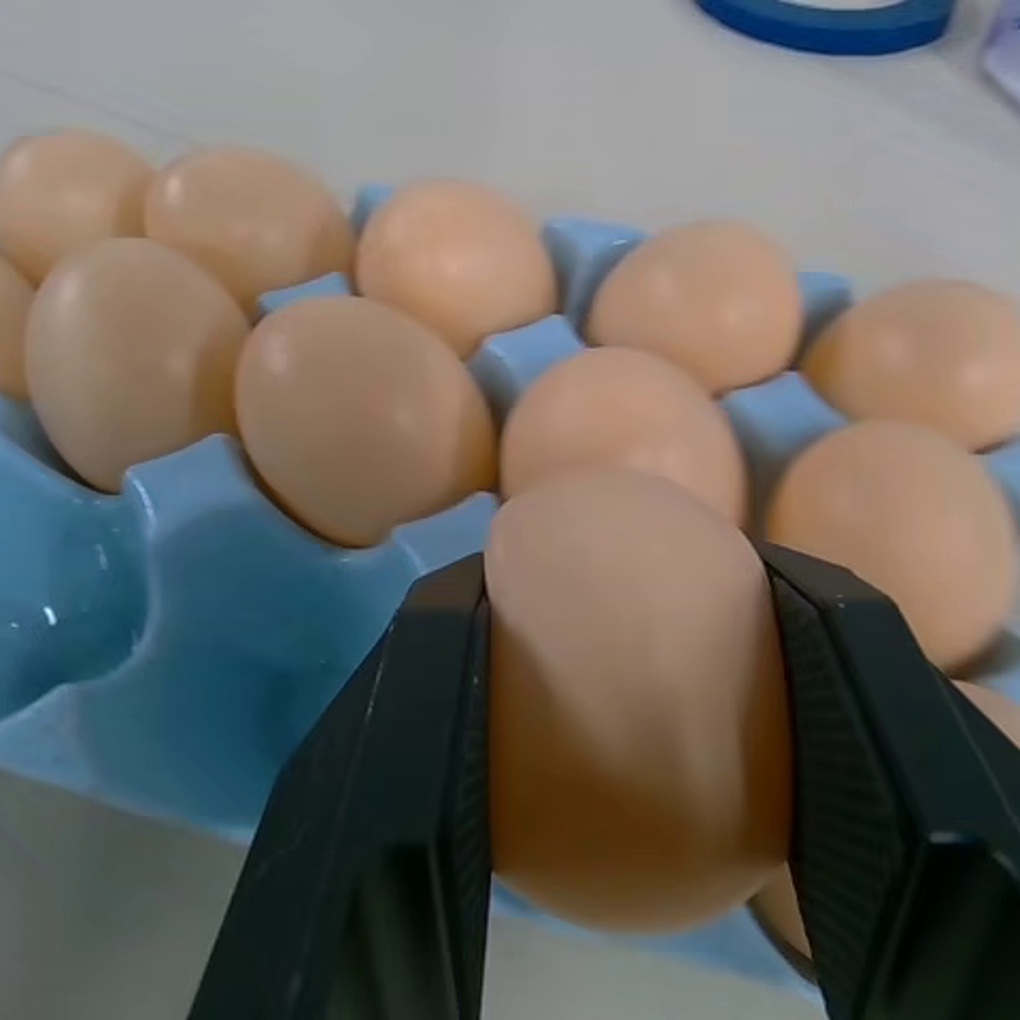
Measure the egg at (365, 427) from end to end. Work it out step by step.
Physical span ≈ 4.1 cm
Opposite edges: (303, 300), (411, 519)
Span in pixels = √((411 - 303)² + (519 - 300)²) = 244 px
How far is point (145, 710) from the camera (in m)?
0.112
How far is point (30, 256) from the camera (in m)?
0.169
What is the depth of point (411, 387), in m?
0.131
